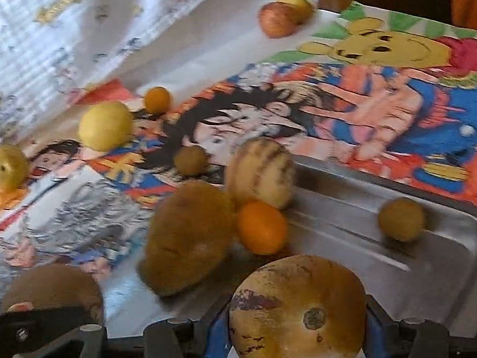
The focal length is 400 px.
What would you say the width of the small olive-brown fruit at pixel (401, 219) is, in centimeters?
I'd say 3 centimeters.
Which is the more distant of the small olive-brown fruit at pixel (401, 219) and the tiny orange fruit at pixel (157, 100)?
It's the tiny orange fruit.
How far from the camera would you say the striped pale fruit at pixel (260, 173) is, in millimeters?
Depth: 247 millimeters.
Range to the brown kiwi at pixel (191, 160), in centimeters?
Close to 32 centimeters.
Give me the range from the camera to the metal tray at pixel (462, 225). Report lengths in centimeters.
22 centimeters.
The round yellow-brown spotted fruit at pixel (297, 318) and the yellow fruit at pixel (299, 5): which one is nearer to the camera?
The closer one is the round yellow-brown spotted fruit.
